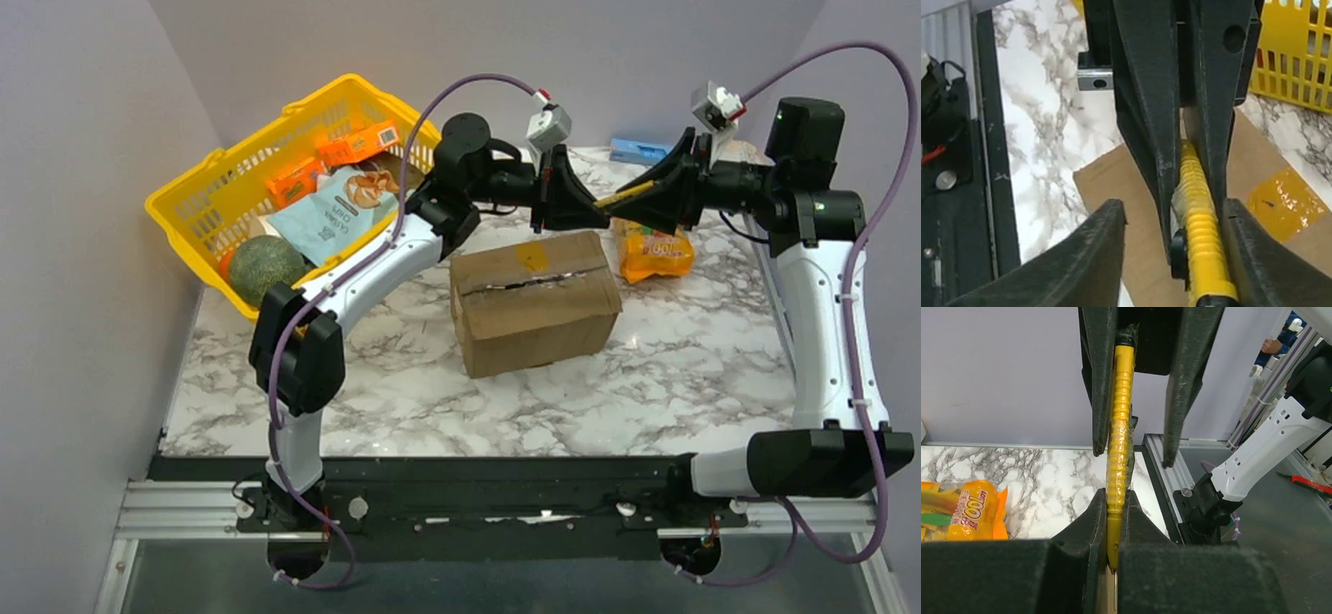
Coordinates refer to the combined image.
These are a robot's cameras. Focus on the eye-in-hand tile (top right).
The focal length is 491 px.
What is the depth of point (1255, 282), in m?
0.087
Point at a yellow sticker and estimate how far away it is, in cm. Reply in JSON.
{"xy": [1282, 200], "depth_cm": 37.0}
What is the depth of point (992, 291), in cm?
8.3
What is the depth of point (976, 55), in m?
0.803
